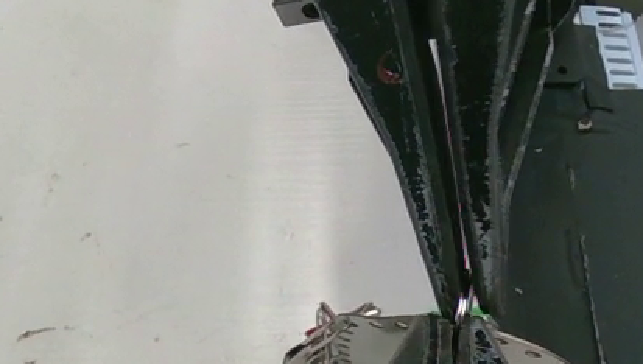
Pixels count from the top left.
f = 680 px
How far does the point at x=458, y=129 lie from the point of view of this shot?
approx. 5.1 inches
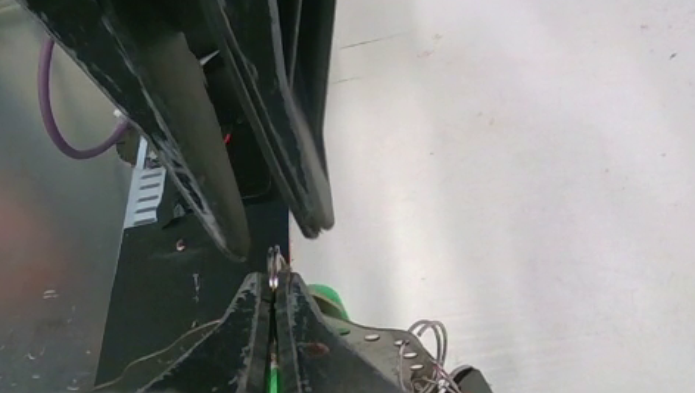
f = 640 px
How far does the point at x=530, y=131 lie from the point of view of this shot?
approx. 17.2 inches
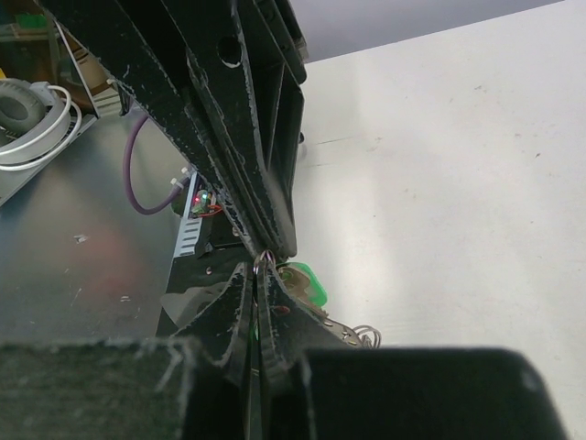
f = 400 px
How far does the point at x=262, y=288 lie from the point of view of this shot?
approx. 4.5 inches
